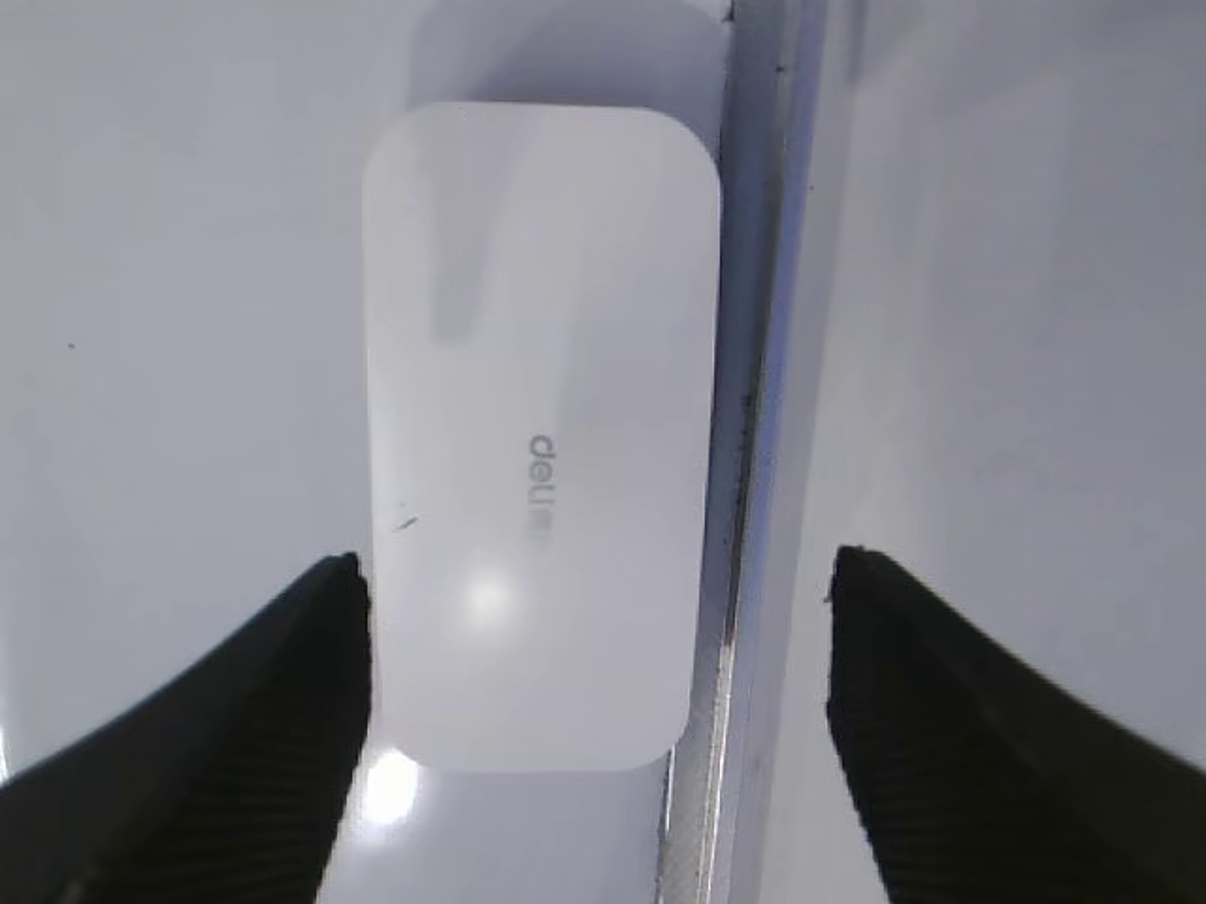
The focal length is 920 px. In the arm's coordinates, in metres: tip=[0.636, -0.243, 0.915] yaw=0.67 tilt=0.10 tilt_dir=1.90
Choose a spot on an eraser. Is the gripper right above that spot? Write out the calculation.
Eraser: at (537, 509)
Going straight down, the gripper lands at: (582, 444)
Error right in the image ≈ -0.009 m
Error up in the image ≈ -0.015 m
Image right, in the arm's axes = (cos(yaw), sin(yaw)) = (cos(0.67), sin(0.67)) = (0.784, 0.621)
Image up, in the arm's axes = (-sin(yaw), cos(yaw)) = (-0.621, 0.784)
Move = error right × image right + error up × image up = -0.009 × (0.784, 0.621) + (-0.015) × (-0.621, 0.784) = (0.002, -0.017) m
Goal = tip + move = (0.636, -0.243) + (0.002, -0.017) = (0.638, -0.260) m
Distance to move = √(0.002² + (-0.017)²) = 0.017 m
Lined up (within 0.02 m)? 0.017 < 0.02, so yes
